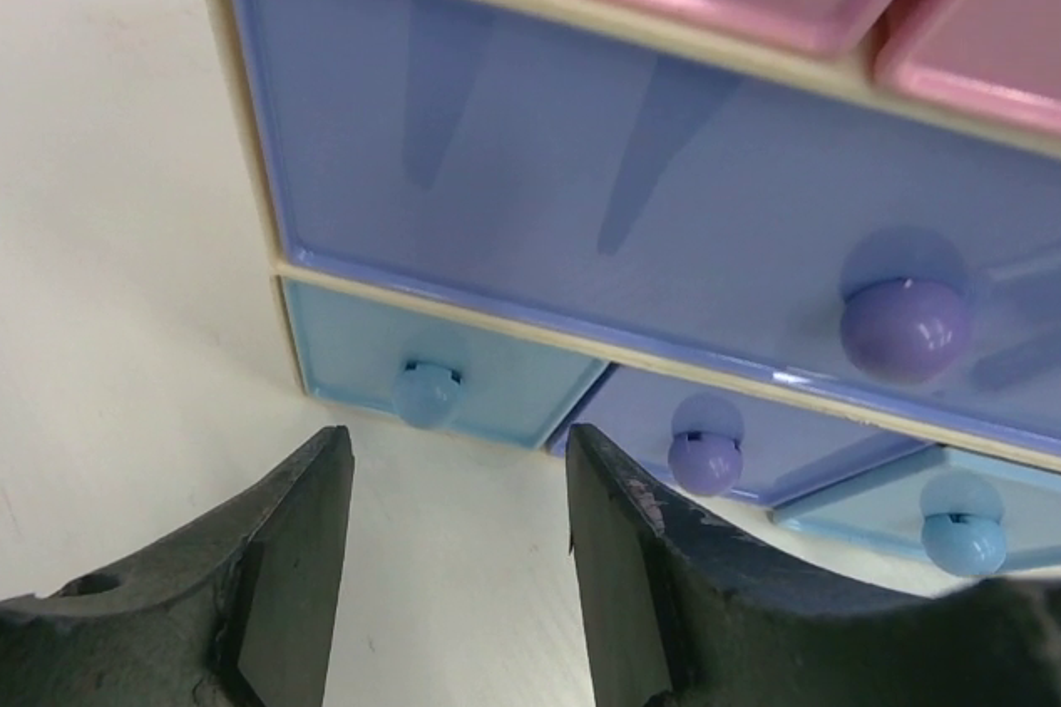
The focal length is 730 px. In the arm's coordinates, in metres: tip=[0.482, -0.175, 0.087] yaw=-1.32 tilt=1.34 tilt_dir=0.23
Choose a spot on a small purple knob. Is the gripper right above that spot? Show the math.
Small purple knob: pixel (705, 456)
Where the gripper would land: (437, 520)
Gap right in the image ≈ 0.067 m
Gap up in the image ≈ 0.008 m
Image right, in the arm's axes = (cos(yaw), sin(yaw)) = (cos(-1.32), sin(-1.32)) = (0.248, -0.969)
Image up, in the arm's axes = (-sin(yaw), cos(yaw)) = (0.969, 0.248)
Move = gap right * image right + gap up * image up = 0.067 * (0.248, -0.969) + 0.008 * (0.969, 0.248) = (0.024, -0.063) m
New position = tip + move = (0.482, -0.175) + (0.024, -0.063) = (0.506, -0.238) m
Length of the move = sqrt(0.024^2 + (-0.063)^2) = 0.067 m
Lined up (within 0.02 m)? 0.067 >= 0.02, so no
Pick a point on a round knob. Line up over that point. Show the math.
Round knob: pixel (907, 314)
Where the gripper would land: (437, 520)
Gap right in the image ≈ 0.067 m
Gap up in the image ≈ 0.005 m
Image right, in the arm's axes = (cos(yaw), sin(yaw)) = (cos(-1.32), sin(-1.32)) = (0.248, -0.969)
Image up, in the arm's axes = (-sin(yaw), cos(yaw)) = (0.969, 0.248)
Move = gap right * image right + gap up * image up = 0.067 * (0.248, -0.969) + 0.005 * (0.969, 0.248) = (0.021, -0.064) m
New position = tip + move = (0.482, -0.175) + (0.021, -0.064) = (0.503, -0.239) m
Length of the move = sqrt(0.021^2 + (-0.064)^2) = 0.067 m
Lined up to begin with (within 0.02 m)? 0.067 >= 0.02, so no
